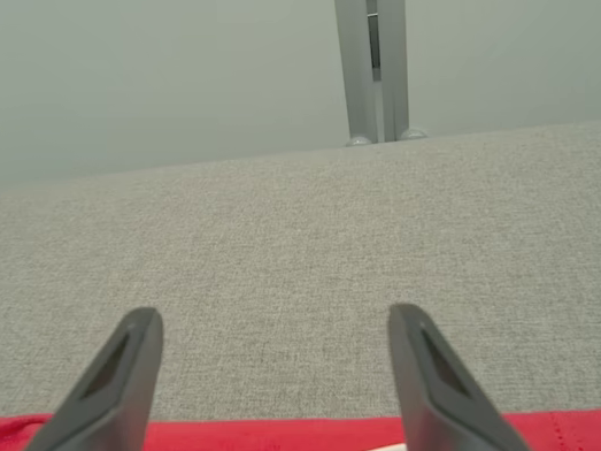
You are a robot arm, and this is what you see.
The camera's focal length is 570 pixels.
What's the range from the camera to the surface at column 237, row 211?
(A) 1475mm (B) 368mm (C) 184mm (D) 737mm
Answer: (B) 368mm
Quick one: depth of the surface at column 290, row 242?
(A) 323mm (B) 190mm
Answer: (A) 323mm
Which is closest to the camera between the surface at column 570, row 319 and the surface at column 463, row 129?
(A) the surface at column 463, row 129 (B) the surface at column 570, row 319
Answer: (B) the surface at column 570, row 319
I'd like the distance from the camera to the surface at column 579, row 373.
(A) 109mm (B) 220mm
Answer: (B) 220mm
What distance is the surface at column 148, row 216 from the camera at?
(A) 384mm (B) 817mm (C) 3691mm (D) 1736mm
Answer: (A) 384mm
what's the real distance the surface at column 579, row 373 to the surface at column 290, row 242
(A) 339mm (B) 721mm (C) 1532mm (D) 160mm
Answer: (D) 160mm
